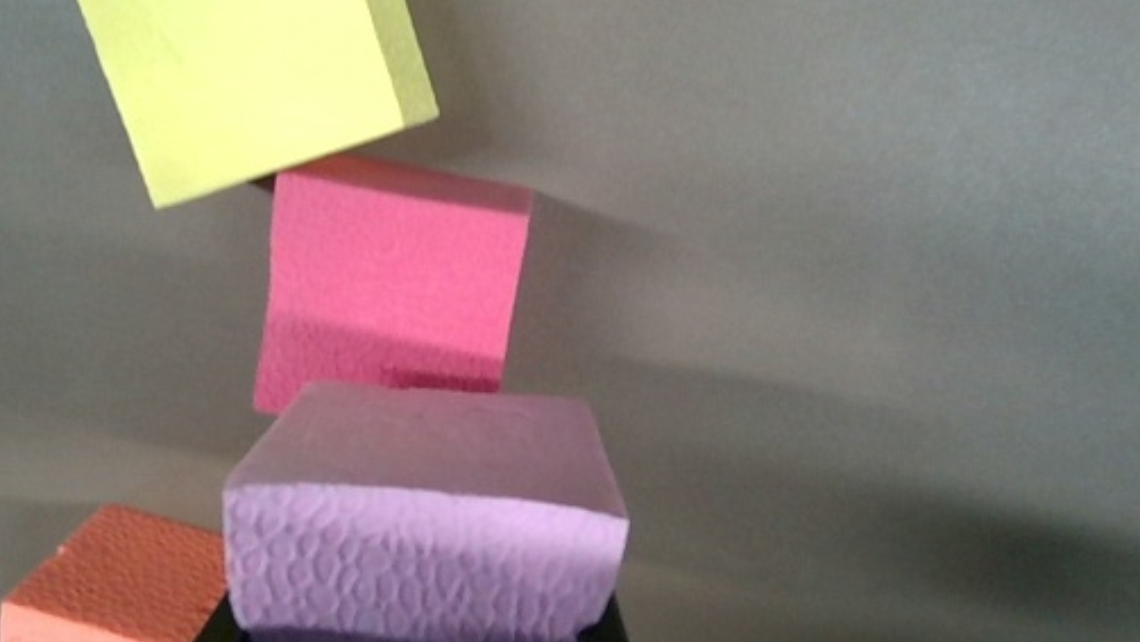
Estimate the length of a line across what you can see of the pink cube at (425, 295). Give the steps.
Physical size ≈ 5.9 cm
Edge pixels: (268, 281), (514, 304)
Size in pixels = √((514 - 268)² + (304 - 281)²) = 247 px
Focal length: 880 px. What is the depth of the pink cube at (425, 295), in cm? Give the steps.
Distance = focal length × physical size / size in pixels = 880 × 5.9 / 247 = 21.0 cm
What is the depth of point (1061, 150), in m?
0.242
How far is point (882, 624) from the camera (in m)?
0.284
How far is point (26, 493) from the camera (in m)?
0.299
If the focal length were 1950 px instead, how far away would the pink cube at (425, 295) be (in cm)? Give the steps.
Distance = focal length × physical size / size in pixels = 1950 × 5.9 / 247 = 46.6 cm
